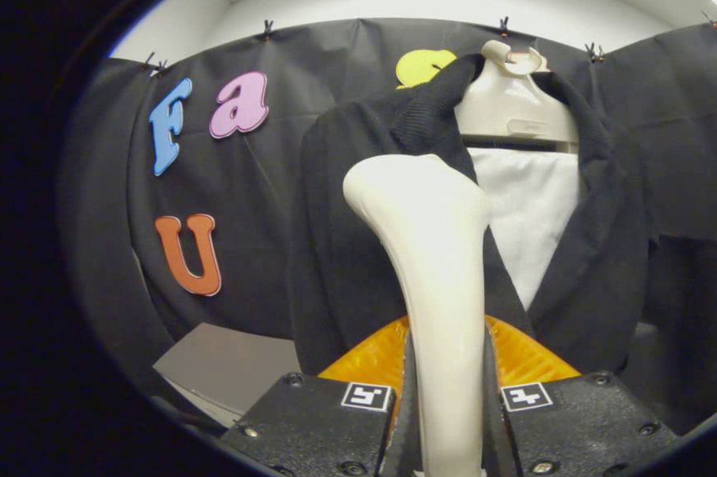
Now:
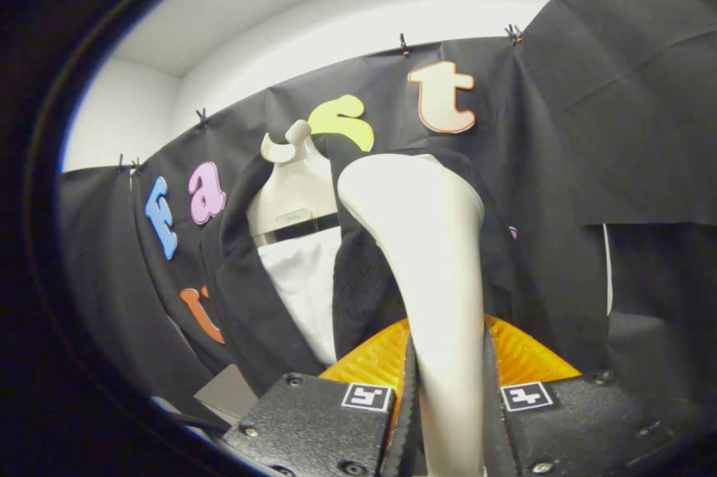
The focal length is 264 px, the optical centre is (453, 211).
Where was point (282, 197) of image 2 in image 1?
[499, 107]
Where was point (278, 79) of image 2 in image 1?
[370, 15]
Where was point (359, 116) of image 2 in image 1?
hidden
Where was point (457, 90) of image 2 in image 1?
hidden
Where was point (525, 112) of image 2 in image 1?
hidden
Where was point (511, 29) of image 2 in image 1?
[592, 47]
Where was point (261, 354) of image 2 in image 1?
hidden
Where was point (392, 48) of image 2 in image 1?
[492, 26]
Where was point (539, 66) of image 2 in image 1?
[614, 87]
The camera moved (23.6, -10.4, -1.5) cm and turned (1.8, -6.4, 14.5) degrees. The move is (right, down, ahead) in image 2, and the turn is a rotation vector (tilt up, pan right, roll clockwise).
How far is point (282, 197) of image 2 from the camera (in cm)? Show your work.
Same point in image 1: (499, 107)
Lens distortion: too large to triangulate
Depth by eye ≈ 24.7 cm
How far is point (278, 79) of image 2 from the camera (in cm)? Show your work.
Same point in image 1: (370, 15)
Lens distortion: too large to triangulate
Depth by eye ≈ 62.6 cm
